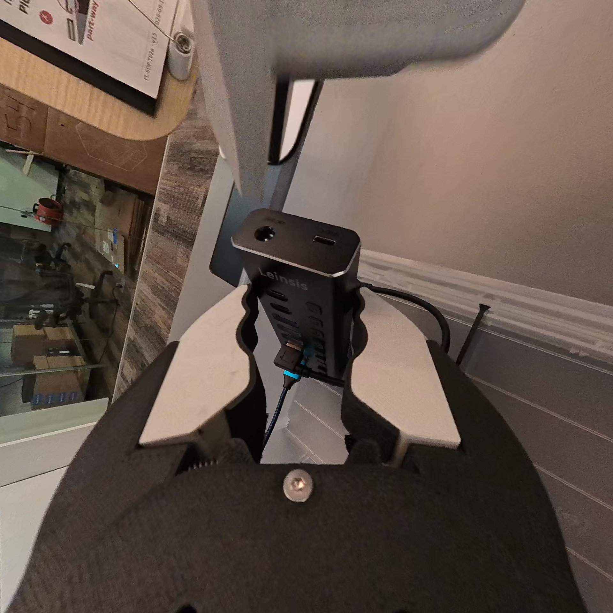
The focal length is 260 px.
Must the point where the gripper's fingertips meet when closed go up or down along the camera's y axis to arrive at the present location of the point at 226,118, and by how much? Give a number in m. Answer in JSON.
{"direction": "up", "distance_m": 0.033}

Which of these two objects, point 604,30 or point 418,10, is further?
point 604,30

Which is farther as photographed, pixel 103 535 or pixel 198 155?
pixel 198 155

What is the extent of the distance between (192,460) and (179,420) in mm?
10

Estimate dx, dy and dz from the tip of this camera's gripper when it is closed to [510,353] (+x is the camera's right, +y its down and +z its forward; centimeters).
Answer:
(13.6, 4.1, 2.8)

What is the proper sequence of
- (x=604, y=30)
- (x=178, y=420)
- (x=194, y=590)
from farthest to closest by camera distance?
(x=604, y=30) → (x=178, y=420) → (x=194, y=590)

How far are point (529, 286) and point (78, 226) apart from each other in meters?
5.629

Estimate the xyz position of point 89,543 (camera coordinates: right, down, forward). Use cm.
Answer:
(-3.8, 4.2, 4.5)

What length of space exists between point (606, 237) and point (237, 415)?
219 millimetres

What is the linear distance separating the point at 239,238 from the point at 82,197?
18.134 feet

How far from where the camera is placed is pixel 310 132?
11.49 inches

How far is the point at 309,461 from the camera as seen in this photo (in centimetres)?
25.9

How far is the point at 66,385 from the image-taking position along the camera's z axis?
8.758 feet

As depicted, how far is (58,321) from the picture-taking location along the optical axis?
3.038 metres

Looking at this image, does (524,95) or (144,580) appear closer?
(144,580)

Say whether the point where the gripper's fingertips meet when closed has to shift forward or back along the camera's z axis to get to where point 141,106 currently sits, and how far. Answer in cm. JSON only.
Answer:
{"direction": "forward", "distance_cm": 5.5}

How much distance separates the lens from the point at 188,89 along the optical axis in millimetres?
210

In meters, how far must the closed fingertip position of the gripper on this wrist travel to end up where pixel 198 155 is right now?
2.201

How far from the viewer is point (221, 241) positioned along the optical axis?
1.266 feet

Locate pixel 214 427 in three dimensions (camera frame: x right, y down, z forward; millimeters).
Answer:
(-23, 30, 65)

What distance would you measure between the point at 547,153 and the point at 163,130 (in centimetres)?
28.3

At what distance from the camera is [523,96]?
176 mm

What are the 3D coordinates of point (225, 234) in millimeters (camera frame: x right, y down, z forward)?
(-119, -105, 378)

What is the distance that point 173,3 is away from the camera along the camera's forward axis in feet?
0.602

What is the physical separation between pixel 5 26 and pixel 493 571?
329 mm

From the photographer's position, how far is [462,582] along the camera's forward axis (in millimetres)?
39

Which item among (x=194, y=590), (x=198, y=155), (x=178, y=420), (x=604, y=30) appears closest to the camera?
(x=194, y=590)
